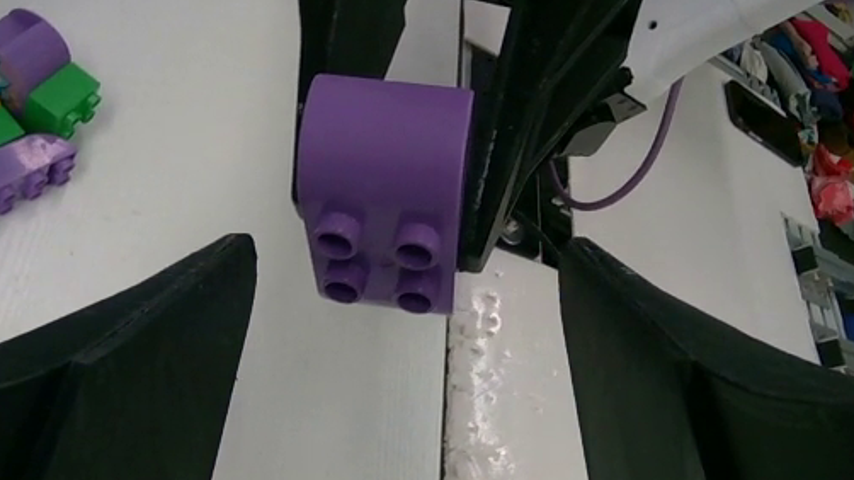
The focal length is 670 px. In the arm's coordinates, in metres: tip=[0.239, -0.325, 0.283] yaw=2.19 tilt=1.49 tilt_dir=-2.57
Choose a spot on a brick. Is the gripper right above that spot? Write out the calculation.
Brick: pixel (387, 191)
Going straight down, the gripper lands at: (402, 249)
Error right in the image: about -0.016 m
Error up in the image: about -0.001 m
Image right, in the arm's axes = (cos(yaw), sin(yaw)) = (cos(2.19), sin(2.19)) = (-0.580, 0.814)
Image up, in the arm's axes = (-sin(yaw), cos(yaw)) = (-0.814, -0.580)
Move = error right * image right + error up * image up = -0.016 * (-0.580, 0.814) + (-0.001) * (-0.814, -0.580) = (0.010, -0.012) m
New position = tip + move = (0.239, -0.325) + (0.010, -0.012) = (0.249, -0.337) m
Length of the move = sqrt(0.010^2 + (-0.012)^2) = 0.016 m
Lined up (within 0.02 m)? 0.016 < 0.02, so yes
